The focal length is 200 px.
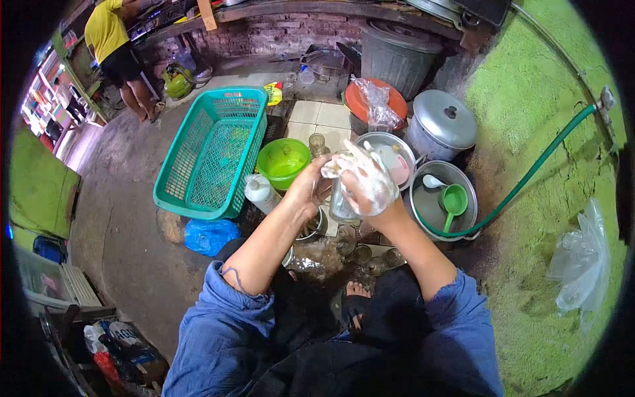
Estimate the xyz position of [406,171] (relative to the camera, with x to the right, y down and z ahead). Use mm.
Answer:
(384, -103, 868)

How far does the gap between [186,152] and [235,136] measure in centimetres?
27.0

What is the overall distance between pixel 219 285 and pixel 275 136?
33.22 inches

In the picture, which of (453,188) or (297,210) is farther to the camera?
(453,188)

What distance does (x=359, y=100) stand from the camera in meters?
0.850

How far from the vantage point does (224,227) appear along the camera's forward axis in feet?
2.526

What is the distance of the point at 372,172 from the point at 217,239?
723 millimetres

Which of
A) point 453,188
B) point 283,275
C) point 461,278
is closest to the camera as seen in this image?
point 461,278

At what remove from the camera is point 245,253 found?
29.7cm

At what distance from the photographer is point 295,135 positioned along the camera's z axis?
1.100 meters

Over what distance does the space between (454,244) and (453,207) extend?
18.1 cm

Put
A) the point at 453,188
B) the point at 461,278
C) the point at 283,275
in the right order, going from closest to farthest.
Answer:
1. the point at 461,278
2. the point at 283,275
3. the point at 453,188

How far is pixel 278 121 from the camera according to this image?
0.999m

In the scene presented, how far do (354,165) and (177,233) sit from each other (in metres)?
0.933

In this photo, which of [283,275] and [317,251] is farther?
[317,251]

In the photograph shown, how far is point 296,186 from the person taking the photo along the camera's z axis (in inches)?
12.56

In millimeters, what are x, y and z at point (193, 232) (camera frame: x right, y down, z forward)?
(-554, 164, 743)

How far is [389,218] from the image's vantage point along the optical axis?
0.995ft

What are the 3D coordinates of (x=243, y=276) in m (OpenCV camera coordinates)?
(-0.122, 0.128, 0.281)

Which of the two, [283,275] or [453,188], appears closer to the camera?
[283,275]

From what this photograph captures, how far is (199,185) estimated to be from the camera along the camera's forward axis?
33.48 inches

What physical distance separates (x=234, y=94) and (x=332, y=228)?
81.3 centimetres

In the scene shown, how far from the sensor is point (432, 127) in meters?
0.680
